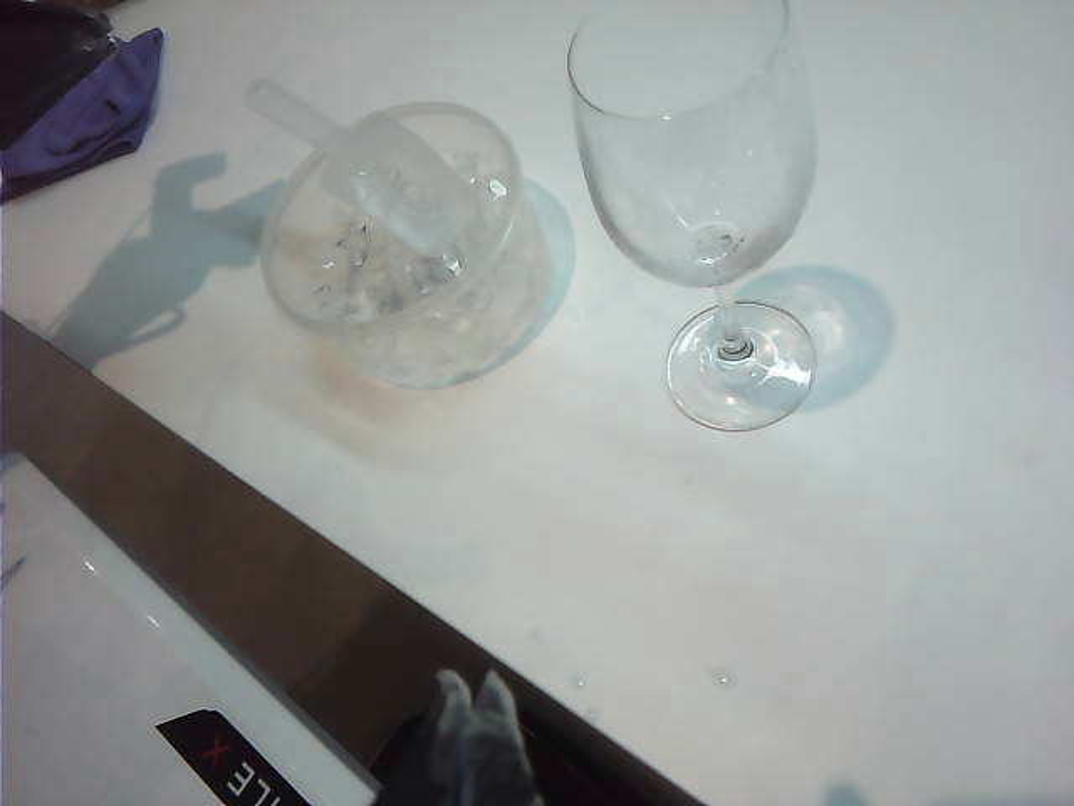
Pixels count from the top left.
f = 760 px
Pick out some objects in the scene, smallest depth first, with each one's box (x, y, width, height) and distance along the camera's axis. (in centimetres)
- clear wine glass: [567, 0, 249, 432]; 21.5 cm
- clear plastic scoop: [245, 79, 233, 178]; 44.6 cm

